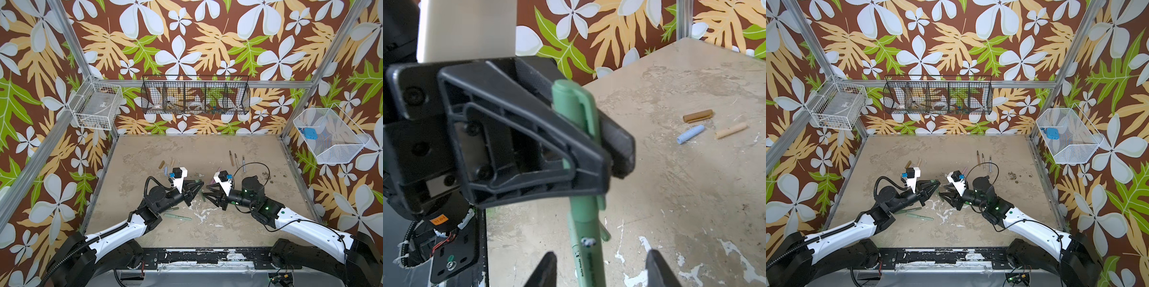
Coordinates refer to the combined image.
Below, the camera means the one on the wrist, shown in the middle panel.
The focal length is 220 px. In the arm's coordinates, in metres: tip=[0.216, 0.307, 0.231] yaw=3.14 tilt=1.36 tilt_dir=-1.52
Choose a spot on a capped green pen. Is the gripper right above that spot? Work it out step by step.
Capped green pen: pixel (591, 248)
Spot straight below the gripper: (608, 286)
Error right in the picture ≈ -0.004 m
Error up in the picture ≈ 0.008 m
Picture right, in the arm's axes = (cos(yaw), sin(yaw)) = (cos(3.14), sin(3.14)) = (-1.000, 0.002)
Picture up, in the arm's axes = (-sin(yaw), cos(yaw)) = (-0.002, -1.000)
Move = error right · picture right + error up · picture up = -0.004 · (-1.000, 0.002) + 0.008 · (-0.002, -1.000) = (0.004, -0.008) m
New position = tip + move = (0.216, 0.307) + (0.004, -0.008) = (0.220, 0.299) m
Distance to move = √(0.004² + (-0.008)²) = 0.009 m
Lined up (within 0.02 m)? 0.009 < 0.02, so yes
